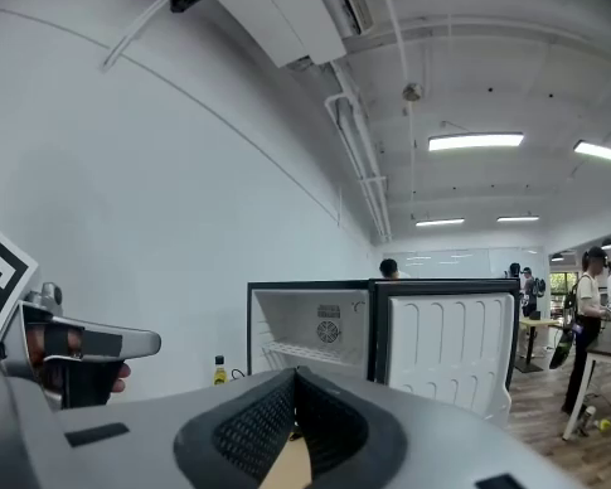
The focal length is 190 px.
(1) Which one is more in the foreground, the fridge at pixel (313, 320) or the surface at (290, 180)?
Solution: fridge at pixel (313, 320)
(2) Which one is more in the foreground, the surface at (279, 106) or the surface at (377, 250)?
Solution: surface at (279, 106)
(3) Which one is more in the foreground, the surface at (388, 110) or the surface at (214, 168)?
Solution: surface at (214, 168)
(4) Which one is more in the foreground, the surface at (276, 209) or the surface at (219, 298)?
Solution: surface at (219, 298)
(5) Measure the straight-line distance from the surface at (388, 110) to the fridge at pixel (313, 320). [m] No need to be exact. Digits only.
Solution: 2.8
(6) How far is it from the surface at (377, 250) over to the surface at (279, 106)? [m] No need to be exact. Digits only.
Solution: 4.2
